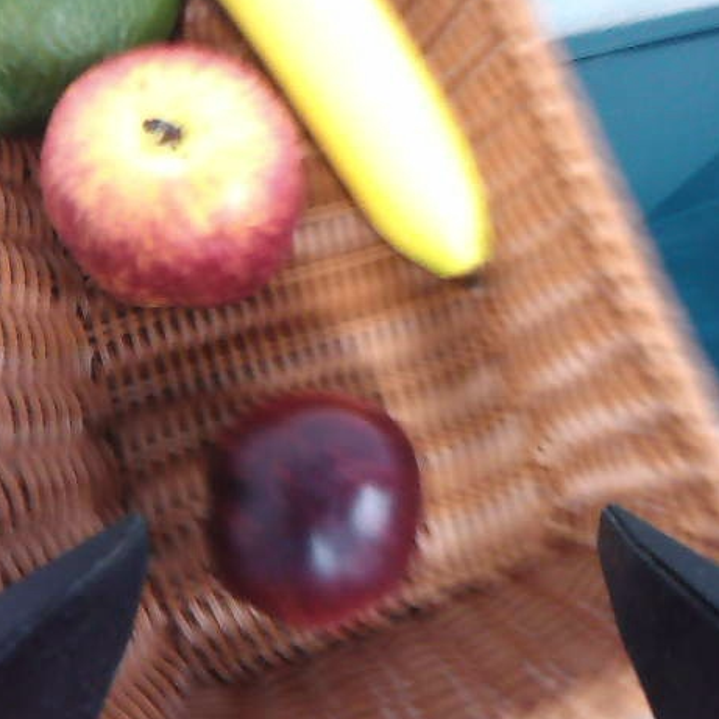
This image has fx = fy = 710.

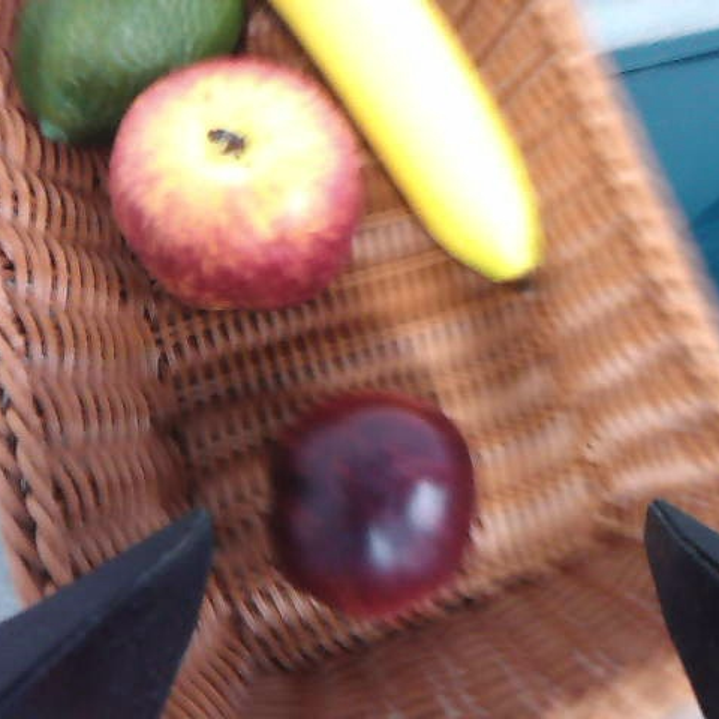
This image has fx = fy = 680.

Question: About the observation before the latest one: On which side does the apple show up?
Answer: left

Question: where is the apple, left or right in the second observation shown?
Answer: left

